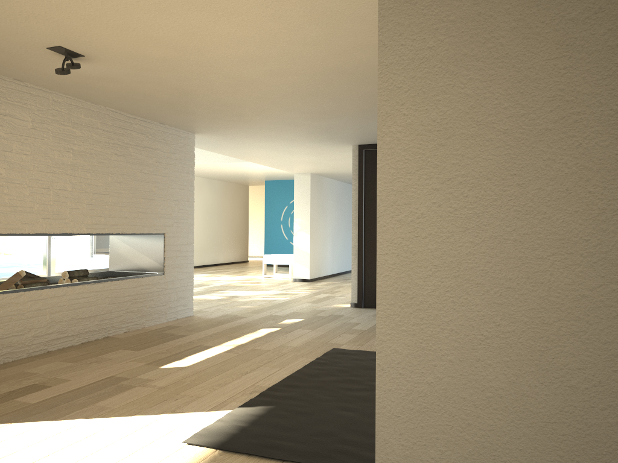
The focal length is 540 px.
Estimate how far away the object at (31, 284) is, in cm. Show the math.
Edges: (17, 287), (49, 282)
Physical span ~ 25.7 cm
Span in pixels = sqrt((49 - 17)**2 + (287 - 282)**2) = 32 px
Distance from the camera = focal length * physical span / span in pixels = 540 * 25.7 / 32 = 433.7 cm
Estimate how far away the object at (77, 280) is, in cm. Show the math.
Edges: (63, 280), (89, 278)
Physical span ~ 22.6 cm
Span in pixels = sqrt((89 - 63)**2 + (280 - 278)**2) = 26 px
Distance from the camera = focal length * physical span / span in pixels = 540 * 22.6 / 26 = 469.4 cm
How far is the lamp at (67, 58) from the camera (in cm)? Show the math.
Edges: (47, 47), (80, 67)
Physical span ~ 23.2 cm
Span in pixels = sqrt((80 - 47)**2 + (67 - 47)**2) = 39 px
Distance from the camera = focal length * physical span / span in pixels = 540 * 23.2 / 39 = 321.2 cm
